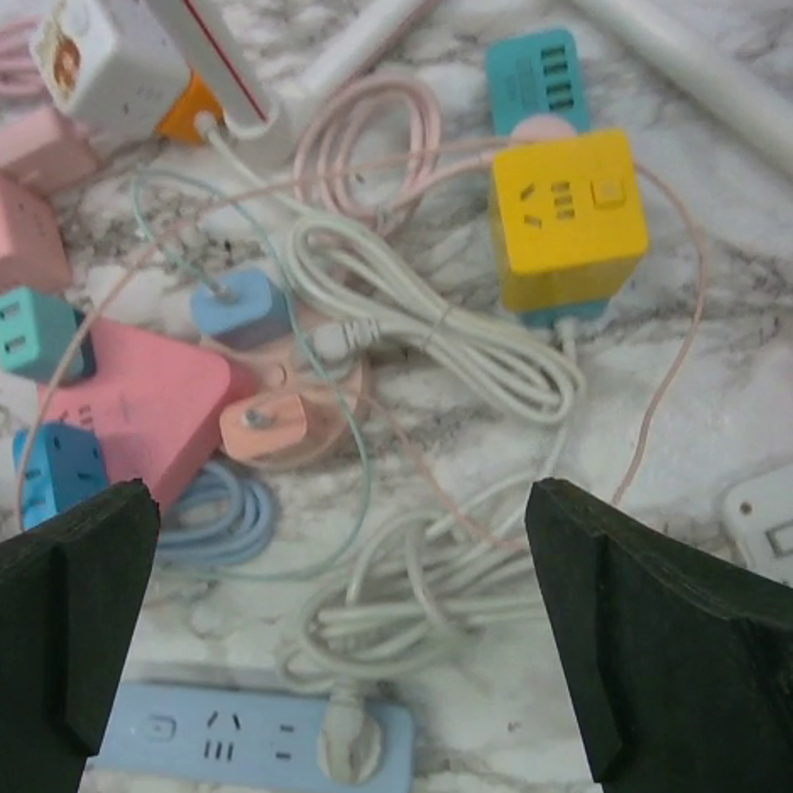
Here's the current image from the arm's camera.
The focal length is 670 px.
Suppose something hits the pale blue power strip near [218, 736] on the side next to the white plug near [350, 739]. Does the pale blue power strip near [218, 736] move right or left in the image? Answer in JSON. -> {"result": "left"}
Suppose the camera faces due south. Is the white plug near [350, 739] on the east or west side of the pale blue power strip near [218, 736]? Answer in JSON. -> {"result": "west"}
